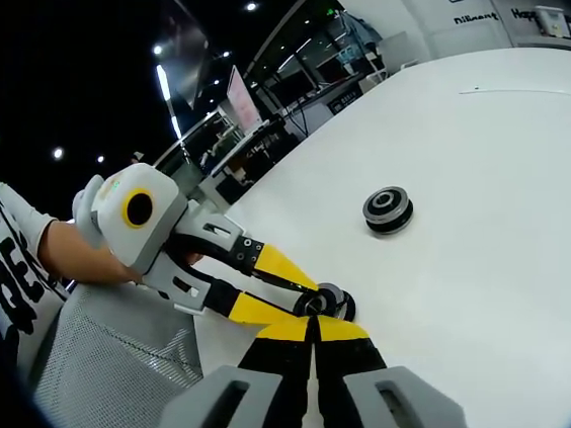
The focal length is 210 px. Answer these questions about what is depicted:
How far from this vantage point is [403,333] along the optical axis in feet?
0.307

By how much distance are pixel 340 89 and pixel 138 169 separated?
2197 millimetres

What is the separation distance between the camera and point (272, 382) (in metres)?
0.052

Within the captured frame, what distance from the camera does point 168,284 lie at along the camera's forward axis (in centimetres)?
13.8

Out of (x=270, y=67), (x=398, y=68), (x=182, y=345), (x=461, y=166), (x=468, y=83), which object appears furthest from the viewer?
(x=270, y=67)

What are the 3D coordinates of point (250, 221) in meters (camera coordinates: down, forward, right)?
(0.013, 0.393, -0.065)

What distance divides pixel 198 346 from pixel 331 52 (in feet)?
13.581

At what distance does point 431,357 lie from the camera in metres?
0.071

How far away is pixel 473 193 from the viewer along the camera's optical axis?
120 mm

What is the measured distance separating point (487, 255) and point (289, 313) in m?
0.133

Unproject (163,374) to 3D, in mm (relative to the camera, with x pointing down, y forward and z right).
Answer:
(192, 173, -155)

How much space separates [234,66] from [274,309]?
753 mm

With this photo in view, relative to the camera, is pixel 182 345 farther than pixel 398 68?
No

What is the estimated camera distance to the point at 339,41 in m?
2.658

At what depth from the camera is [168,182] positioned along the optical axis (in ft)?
0.486

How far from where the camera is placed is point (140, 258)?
13.1cm

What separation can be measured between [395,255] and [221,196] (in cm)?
370.9

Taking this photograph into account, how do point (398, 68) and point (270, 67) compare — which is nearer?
point (398, 68)

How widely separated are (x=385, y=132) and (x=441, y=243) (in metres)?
0.263

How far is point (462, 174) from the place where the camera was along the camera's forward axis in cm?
14.1

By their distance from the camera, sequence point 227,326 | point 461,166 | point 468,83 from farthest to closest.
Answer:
point 468,83
point 227,326
point 461,166

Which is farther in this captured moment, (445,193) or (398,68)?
(398,68)

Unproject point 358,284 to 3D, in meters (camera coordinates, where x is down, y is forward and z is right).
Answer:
(0.051, 0.143, 0.052)
